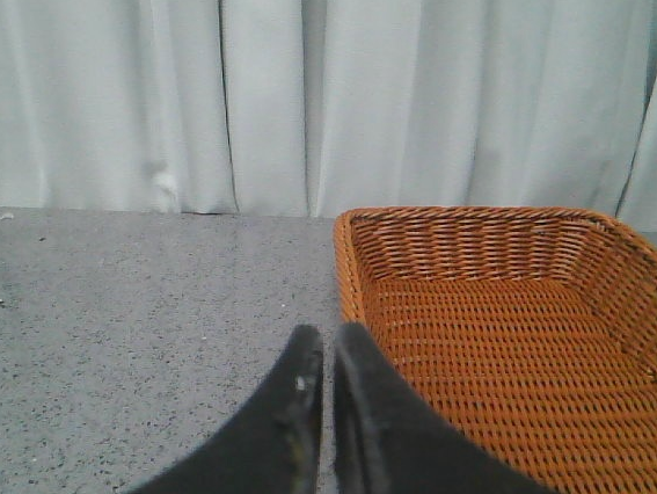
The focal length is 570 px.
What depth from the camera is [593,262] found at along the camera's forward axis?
474mm

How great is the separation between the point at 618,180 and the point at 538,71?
0.483ft

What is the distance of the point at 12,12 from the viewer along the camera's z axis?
548 mm

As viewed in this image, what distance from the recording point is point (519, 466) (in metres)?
0.306

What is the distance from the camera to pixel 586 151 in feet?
1.920

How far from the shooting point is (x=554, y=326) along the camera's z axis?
16.90 inches

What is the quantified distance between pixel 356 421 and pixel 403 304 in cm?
37.9

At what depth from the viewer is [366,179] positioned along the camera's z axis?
620mm

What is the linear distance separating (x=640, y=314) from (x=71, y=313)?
421 mm

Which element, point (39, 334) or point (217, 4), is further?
point (217, 4)

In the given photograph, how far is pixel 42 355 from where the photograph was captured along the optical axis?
1.314 ft

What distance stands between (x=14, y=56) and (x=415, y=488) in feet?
2.108

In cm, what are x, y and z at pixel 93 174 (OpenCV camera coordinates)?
(-25.6, -7.9, 62.4)

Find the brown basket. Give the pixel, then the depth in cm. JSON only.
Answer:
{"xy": [350, 253], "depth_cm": 41.2}

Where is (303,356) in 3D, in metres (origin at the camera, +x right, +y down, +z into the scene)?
(-0.004, 0.018, 0.095)

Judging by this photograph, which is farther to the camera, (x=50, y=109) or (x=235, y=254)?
(x=50, y=109)

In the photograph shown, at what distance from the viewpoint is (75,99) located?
1.922 ft

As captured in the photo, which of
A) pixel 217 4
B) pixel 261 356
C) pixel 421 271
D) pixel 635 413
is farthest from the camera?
pixel 217 4
